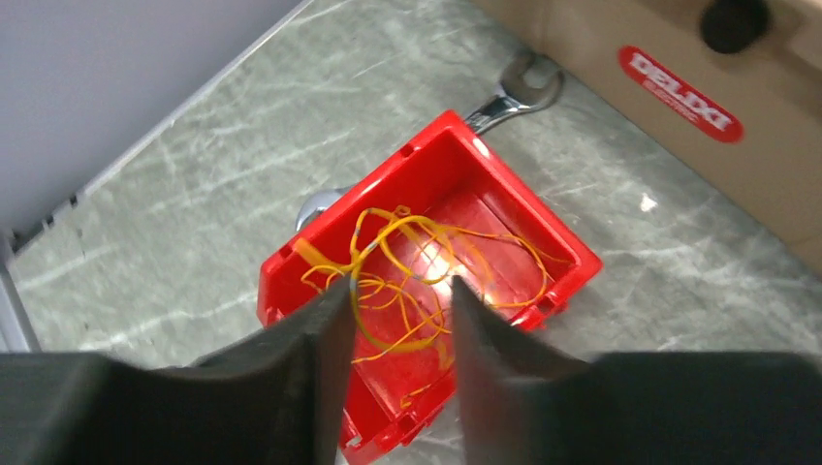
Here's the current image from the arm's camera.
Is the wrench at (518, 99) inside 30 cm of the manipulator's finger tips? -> Yes.
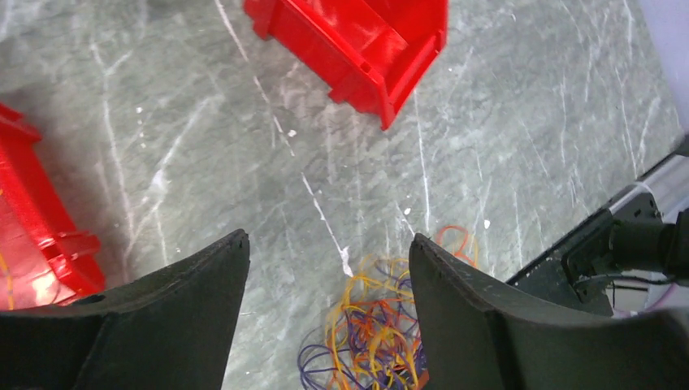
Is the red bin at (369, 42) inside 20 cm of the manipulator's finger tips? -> No.
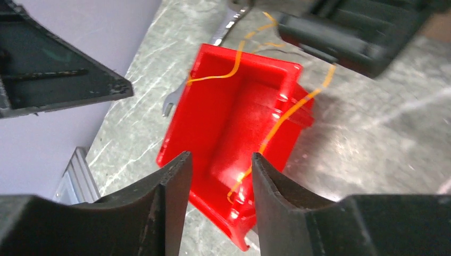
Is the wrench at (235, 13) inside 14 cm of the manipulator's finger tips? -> No.
